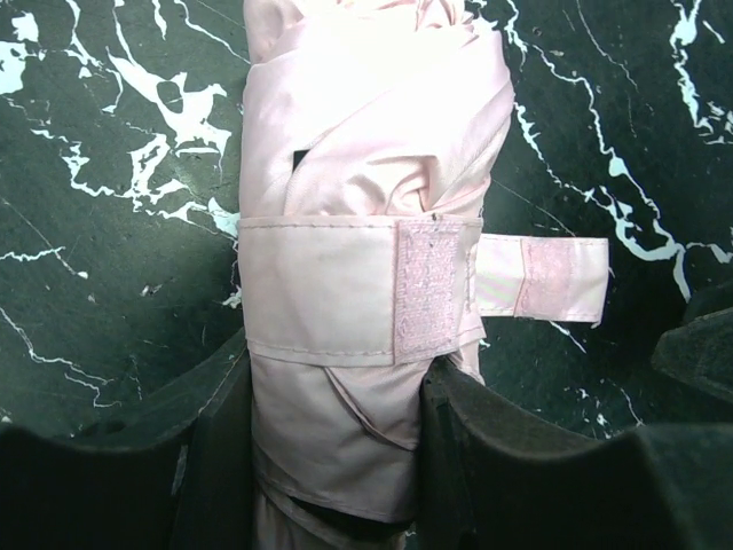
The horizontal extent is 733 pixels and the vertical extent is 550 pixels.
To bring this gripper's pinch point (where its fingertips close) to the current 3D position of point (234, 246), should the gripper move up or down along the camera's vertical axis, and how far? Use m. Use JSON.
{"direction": "up", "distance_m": 0.028}

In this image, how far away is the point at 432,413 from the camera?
9.8cm

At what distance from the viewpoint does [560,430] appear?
0.253 feet

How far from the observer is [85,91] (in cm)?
13.7

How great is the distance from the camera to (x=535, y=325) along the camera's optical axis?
0.586 feet

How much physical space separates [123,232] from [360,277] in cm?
8.4

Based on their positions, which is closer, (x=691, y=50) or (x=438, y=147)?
(x=438, y=147)

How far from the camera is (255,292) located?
105mm

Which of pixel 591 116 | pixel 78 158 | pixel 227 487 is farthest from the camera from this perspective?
pixel 591 116

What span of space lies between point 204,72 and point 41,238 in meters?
0.068

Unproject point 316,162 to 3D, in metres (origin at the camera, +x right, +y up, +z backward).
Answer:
(-0.010, 0.022, -0.098)

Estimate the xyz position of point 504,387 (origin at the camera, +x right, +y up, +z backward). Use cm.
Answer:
(4.9, -4.0, -17.7)

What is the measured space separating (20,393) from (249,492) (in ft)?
0.254

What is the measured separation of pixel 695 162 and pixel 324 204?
16.4cm

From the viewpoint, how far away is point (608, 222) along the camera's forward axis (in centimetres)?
18.3

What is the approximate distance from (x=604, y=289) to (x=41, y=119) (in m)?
0.191

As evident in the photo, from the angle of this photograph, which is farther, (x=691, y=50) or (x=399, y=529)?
(x=691, y=50)

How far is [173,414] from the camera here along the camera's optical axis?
0.082 m

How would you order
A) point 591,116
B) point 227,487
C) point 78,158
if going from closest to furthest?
point 227,487 < point 78,158 < point 591,116

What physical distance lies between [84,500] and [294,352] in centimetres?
5.5

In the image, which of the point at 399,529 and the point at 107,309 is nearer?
the point at 399,529

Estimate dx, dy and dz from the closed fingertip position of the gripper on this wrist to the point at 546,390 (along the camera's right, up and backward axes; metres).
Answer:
(0.075, -0.023, -0.033)

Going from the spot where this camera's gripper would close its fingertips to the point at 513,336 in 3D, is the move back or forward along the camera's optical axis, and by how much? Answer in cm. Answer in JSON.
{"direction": "forward", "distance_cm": 2.8}

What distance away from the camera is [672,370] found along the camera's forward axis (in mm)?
152

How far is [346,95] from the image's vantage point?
0.101 metres

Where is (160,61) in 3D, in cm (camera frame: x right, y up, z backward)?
(-6.0, 6.2, -14.1)

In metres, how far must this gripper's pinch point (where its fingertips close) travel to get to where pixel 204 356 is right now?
0.040
